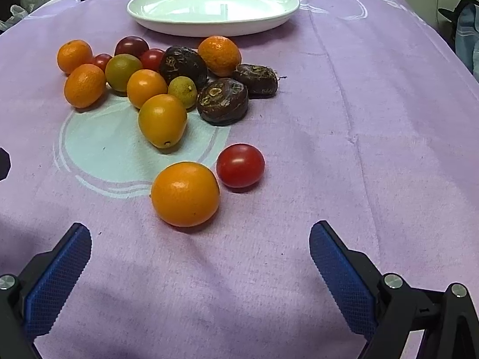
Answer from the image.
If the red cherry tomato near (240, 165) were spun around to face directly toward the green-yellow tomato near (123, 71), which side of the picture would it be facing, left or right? left
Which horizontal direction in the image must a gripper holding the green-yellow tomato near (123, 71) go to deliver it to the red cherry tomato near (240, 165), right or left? right
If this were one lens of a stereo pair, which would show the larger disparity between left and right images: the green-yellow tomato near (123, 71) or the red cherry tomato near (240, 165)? the red cherry tomato
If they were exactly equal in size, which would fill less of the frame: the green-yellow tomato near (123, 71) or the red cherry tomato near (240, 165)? the green-yellow tomato
